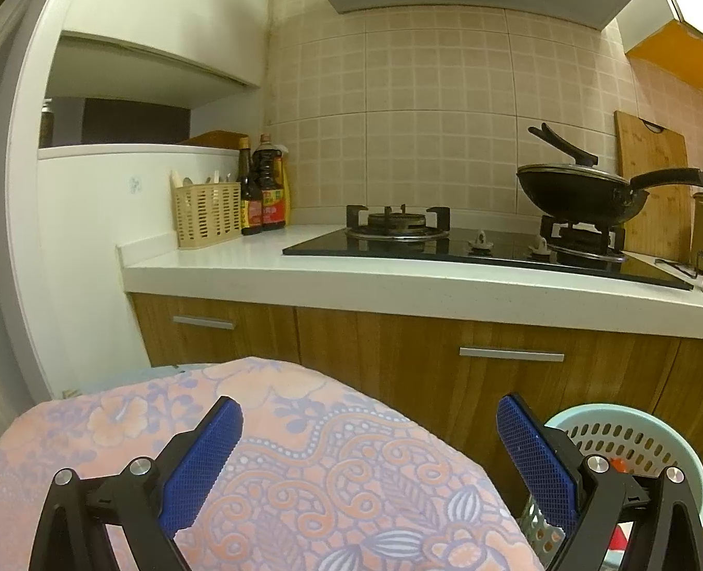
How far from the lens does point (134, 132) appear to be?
786 mm

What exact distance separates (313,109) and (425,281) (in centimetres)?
81.2

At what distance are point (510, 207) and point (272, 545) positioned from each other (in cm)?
93.2

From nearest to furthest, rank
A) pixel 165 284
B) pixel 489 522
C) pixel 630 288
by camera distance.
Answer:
pixel 489 522 < pixel 630 288 < pixel 165 284

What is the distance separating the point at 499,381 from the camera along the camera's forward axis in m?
0.38

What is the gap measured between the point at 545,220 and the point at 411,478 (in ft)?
1.95

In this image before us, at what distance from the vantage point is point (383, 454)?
235mm

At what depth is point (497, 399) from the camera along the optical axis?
39.0 cm

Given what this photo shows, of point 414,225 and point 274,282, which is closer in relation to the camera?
point 274,282

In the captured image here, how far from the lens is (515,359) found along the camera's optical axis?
367 mm

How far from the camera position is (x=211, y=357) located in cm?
52.0

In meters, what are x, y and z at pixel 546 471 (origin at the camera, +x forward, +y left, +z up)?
(0.060, -0.050, -0.047)

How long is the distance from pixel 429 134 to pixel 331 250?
579 millimetres

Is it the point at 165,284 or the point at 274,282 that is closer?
the point at 274,282

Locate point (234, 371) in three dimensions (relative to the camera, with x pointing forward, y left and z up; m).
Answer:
(0.351, 0.141, -0.100)

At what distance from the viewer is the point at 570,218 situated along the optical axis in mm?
516

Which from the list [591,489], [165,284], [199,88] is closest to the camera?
[591,489]

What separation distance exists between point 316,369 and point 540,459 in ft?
1.37

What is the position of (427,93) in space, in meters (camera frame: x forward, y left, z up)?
(0.799, -0.214, 0.572)

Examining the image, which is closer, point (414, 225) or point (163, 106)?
point (414, 225)

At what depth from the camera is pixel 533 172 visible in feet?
1.68

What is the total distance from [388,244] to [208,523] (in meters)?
0.46

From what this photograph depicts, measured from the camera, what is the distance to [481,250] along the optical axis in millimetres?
465
